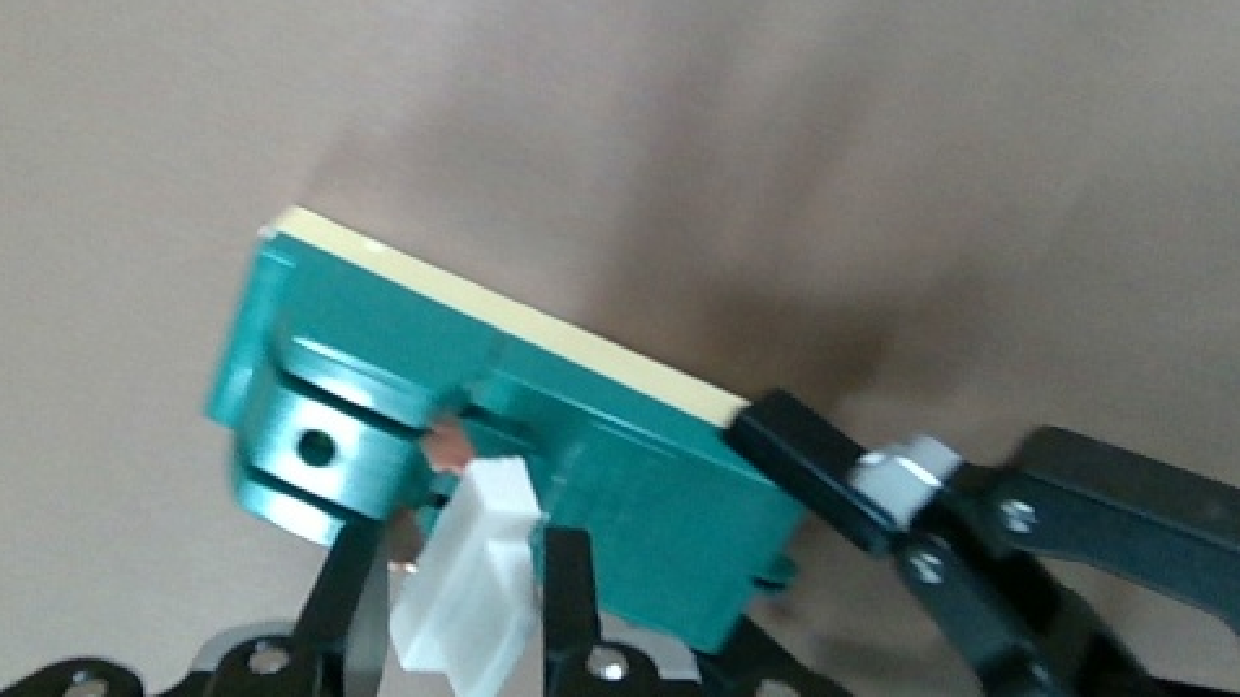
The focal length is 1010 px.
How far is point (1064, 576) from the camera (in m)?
0.22
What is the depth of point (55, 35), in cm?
21.3
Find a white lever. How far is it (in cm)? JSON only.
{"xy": [471, 578], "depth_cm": 16.1}
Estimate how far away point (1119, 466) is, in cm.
16.3
